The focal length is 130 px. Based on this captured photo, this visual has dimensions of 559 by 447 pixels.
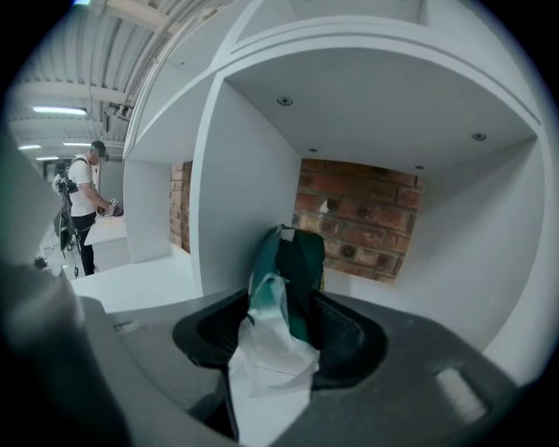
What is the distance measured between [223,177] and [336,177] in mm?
319

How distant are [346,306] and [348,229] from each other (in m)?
0.318

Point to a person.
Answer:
(86, 195)

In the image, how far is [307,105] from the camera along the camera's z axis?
0.100 metres

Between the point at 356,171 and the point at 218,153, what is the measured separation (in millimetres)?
343

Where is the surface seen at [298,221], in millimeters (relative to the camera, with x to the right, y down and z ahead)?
(54, -2, 395)

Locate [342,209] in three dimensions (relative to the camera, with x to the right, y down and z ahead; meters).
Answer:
(0.170, -0.032, 0.339)

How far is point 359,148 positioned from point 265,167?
0.145 meters

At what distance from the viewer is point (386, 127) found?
96mm

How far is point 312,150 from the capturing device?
220 millimetres

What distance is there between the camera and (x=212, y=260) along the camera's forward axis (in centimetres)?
11.0

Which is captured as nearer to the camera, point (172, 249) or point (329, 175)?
point (329, 175)

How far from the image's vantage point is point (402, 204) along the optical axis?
0.892 ft

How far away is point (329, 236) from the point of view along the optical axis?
363 millimetres

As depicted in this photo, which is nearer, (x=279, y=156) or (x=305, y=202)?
(x=279, y=156)

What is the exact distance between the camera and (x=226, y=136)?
0.305 feet

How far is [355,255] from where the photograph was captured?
340mm

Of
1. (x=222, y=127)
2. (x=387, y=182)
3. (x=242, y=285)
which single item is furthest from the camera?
(x=387, y=182)
